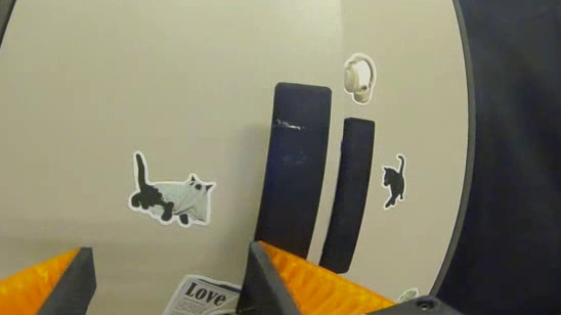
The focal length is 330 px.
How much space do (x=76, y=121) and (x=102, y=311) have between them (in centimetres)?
17.4

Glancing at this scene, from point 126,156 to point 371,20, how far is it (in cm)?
28.1

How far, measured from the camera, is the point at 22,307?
7.7cm

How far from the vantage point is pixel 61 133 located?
19.2cm

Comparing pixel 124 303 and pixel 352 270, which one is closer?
pixel 124 303

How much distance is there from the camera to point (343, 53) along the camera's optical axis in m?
0.29

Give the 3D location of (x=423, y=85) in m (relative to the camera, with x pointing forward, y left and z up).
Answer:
(0.339, -0.166, 0.080)

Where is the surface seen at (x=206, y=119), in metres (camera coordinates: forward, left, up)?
(0.236, 0.055, 0.032)

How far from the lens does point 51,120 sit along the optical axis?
18.9cm

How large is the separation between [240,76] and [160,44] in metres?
0.07

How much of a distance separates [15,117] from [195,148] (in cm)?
13.8

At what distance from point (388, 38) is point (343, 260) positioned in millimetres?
247

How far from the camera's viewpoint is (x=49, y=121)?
0.19 meters

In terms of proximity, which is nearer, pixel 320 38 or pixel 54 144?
pixel 54 144

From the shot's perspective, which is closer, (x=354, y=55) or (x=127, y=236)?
(x=127, y=236)

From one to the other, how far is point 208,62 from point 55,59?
0.12m

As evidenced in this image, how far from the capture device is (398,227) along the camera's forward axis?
328mm

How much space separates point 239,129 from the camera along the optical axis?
246mm

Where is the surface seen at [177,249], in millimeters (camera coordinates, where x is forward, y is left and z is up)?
(229, 71, -80)

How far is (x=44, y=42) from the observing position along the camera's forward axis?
18.2 cm

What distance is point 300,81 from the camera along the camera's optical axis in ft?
0.88
